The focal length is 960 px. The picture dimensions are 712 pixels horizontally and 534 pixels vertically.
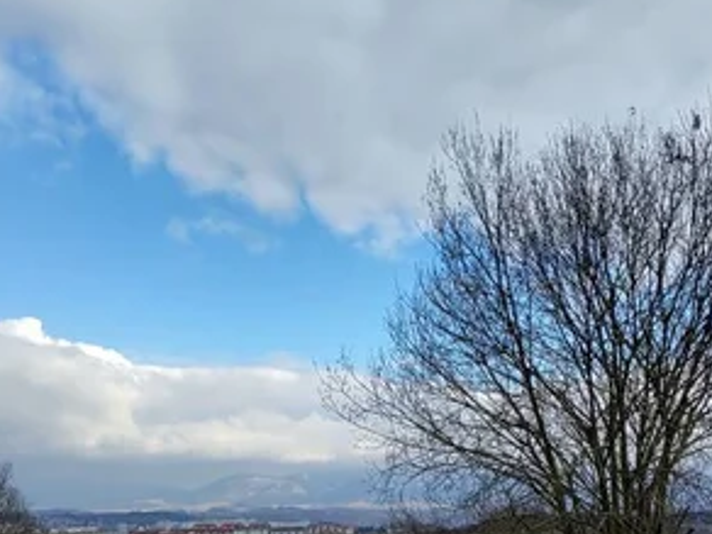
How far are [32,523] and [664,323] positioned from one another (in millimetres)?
32091

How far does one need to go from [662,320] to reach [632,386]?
78 centimetres

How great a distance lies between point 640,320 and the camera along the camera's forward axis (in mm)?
10451

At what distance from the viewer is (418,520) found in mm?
12487

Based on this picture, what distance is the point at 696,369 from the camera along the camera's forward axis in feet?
33.6

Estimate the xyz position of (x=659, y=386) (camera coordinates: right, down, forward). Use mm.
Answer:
(3287, 1302, 10247)

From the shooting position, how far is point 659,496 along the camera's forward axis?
10.2 meters

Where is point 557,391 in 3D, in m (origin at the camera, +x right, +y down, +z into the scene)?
(2.27, 1.41, 10.67)

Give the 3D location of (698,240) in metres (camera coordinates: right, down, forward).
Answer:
(3.70, -0.27, 10.38)

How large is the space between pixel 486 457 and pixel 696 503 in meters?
2.38

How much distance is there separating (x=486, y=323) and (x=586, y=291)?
122cm

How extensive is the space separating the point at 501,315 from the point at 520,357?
53cm

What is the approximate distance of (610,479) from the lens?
10349mm

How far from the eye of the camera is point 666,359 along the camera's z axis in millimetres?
10321

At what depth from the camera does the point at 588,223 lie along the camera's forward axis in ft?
34.8

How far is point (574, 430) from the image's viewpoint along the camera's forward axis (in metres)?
10.6

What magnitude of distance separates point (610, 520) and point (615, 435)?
0.93 metres

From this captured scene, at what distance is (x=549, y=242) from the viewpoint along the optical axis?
10.8 metres
